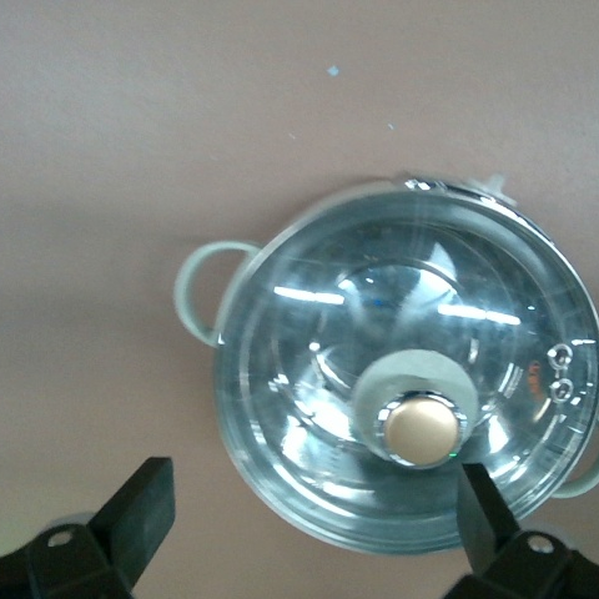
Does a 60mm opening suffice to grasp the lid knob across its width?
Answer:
Yes.
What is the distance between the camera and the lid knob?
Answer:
That's 245mm.
